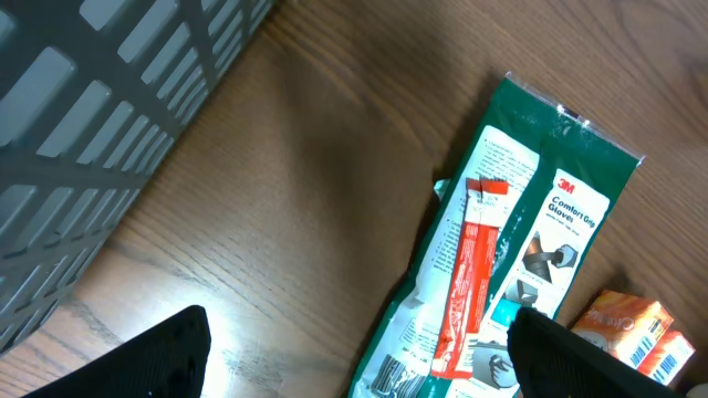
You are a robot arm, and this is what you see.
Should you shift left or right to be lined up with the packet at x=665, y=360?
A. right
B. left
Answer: A
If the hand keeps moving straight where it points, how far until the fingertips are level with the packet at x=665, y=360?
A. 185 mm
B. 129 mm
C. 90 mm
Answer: B
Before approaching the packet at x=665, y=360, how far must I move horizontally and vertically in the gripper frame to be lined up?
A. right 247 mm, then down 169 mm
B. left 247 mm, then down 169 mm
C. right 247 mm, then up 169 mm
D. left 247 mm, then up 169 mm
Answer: A
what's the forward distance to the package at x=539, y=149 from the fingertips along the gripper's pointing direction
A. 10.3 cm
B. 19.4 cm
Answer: B
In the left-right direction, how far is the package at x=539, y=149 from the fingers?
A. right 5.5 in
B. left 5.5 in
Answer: A
